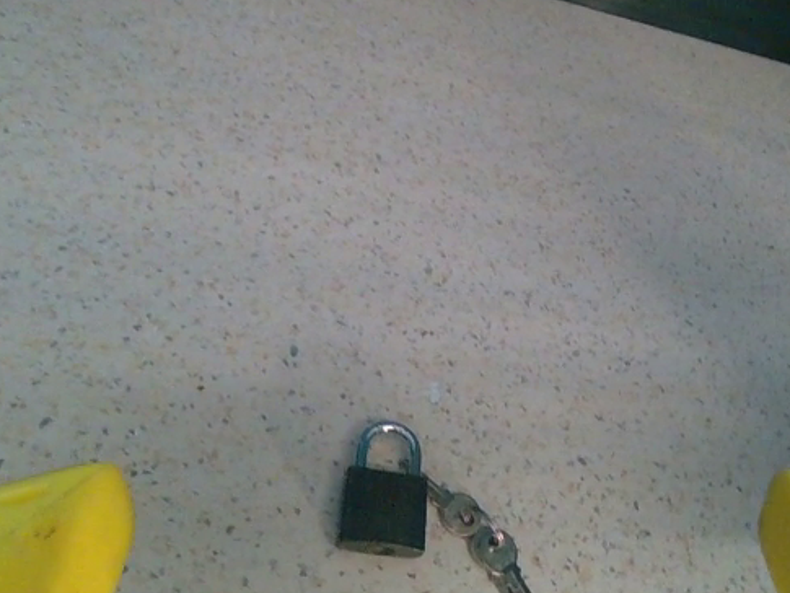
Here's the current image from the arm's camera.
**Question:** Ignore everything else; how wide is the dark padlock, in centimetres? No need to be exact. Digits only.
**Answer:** 3

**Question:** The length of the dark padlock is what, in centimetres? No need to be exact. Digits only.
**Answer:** 5

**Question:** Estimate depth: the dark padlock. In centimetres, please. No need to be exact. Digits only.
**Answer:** 23

